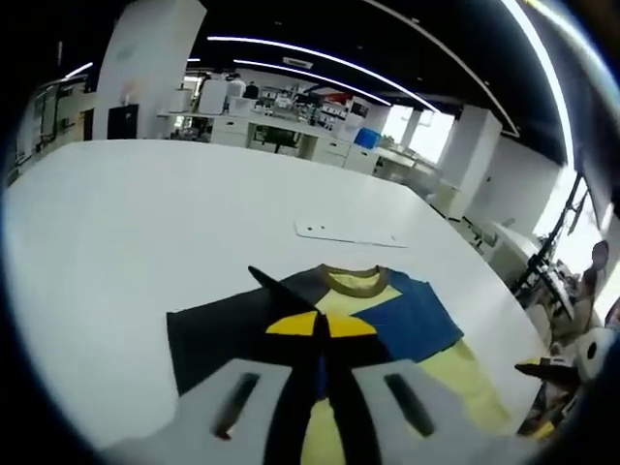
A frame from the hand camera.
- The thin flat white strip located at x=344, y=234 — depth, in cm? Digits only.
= 46.2
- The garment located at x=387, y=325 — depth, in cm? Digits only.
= 27.3
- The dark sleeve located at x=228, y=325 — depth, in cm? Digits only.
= 20.6
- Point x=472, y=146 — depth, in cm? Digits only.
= 305.0
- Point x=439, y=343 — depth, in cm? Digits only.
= 25.4
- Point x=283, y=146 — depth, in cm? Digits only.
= 334.3
